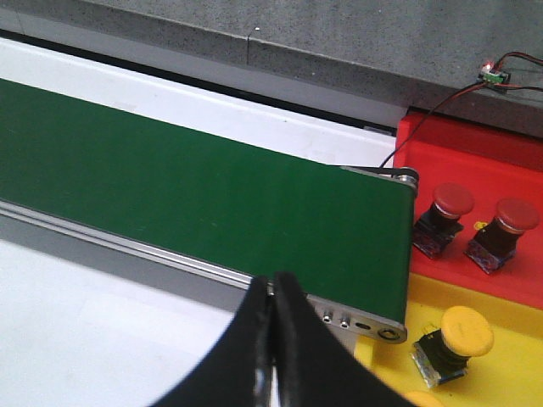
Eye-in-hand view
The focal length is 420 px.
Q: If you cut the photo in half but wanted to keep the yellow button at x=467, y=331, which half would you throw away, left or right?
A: left
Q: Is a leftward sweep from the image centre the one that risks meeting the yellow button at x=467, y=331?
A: no
